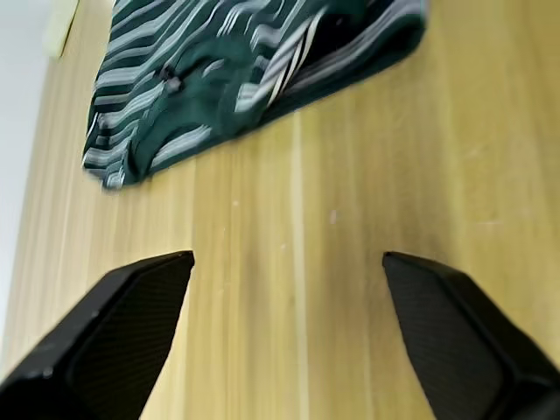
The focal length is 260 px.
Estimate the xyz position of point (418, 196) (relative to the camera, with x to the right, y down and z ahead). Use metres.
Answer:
(0.057, -0.012, 0.111)

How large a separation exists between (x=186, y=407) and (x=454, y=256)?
180 millimetres

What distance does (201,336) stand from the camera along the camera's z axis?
172mm

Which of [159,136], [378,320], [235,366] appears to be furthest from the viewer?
[159,136]

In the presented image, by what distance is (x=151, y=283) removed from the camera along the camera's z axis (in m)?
0.071

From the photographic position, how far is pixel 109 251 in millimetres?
264

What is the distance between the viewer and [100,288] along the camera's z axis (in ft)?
0.211

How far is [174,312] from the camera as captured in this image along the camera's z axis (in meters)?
0.085

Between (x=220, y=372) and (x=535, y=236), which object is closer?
(x=535, y=236)

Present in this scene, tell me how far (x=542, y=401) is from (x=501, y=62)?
0.116 meters

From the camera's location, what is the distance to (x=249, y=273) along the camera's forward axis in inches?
6.16

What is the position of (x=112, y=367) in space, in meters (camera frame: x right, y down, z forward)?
(-0.037, 0.031, 0.057)

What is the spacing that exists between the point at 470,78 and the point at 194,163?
17.1 centimetres

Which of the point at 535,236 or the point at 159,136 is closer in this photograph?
the point at 535,236

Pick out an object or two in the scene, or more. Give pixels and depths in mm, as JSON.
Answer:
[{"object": "folded T-shirt", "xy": [236, 60], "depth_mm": 166}]

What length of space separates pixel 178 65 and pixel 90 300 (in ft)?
0.652

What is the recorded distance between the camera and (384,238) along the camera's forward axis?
11.7 cm

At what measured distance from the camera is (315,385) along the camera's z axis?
0.125 m
